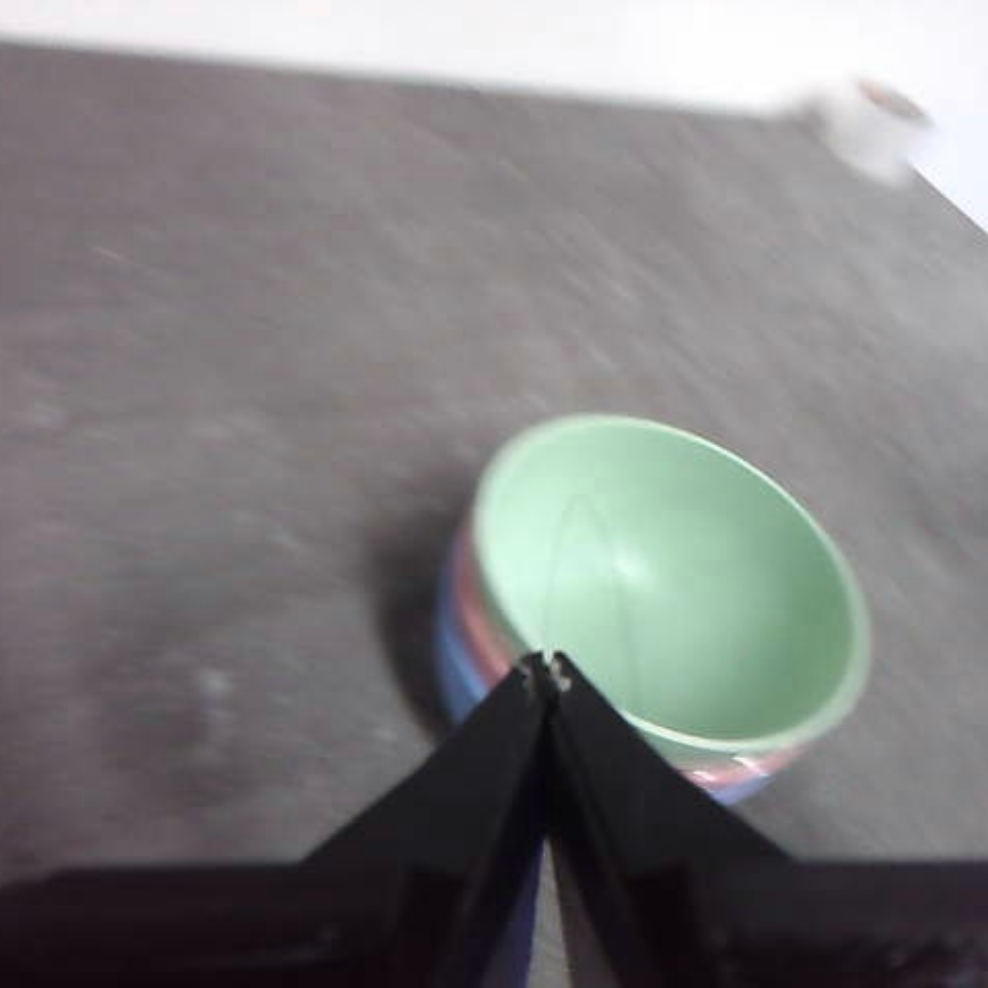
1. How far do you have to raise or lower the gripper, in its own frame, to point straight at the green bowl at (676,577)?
112 mm down
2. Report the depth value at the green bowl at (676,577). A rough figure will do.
425 mm
